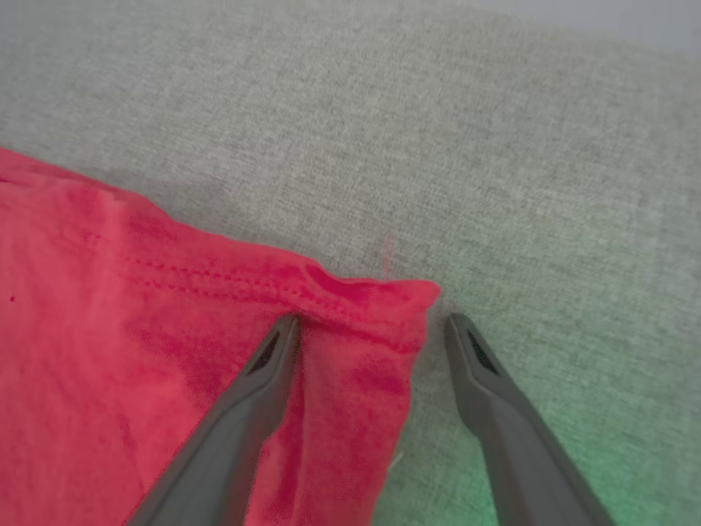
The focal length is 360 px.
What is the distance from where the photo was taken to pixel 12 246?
5.02 inches

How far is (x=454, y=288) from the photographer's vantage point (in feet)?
0.361

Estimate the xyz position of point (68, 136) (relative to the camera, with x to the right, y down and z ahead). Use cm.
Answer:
(-11.5, -5.1, 14.9)

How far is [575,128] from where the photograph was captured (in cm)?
11.7

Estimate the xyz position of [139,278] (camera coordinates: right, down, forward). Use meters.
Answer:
(-0.066, 0.005, 0.115)

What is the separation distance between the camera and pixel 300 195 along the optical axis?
12.5 cm

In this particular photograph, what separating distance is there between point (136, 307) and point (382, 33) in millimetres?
130

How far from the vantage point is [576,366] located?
10.0 centimetres

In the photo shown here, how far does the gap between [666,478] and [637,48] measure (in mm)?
137

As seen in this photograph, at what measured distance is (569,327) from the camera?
0.337 feet

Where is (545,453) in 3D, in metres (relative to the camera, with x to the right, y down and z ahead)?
(0.033, 0.033, 0.061)

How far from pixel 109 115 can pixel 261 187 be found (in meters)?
0.077

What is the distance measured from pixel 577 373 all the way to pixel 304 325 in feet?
0.259

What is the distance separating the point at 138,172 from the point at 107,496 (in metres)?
0.108

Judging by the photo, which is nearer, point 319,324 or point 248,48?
point 319,324

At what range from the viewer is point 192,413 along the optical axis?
4.18 inches

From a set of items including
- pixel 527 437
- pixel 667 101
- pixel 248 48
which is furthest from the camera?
pixel 248 48

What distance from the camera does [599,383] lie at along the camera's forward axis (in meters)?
0.098

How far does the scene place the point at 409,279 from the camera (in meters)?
0.112

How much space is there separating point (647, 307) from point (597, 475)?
0.160ft

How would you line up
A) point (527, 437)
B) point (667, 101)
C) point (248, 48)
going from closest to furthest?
point (527, 437), point (667, 101), point (248, 48)

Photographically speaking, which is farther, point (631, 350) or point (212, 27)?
point (212, 27)
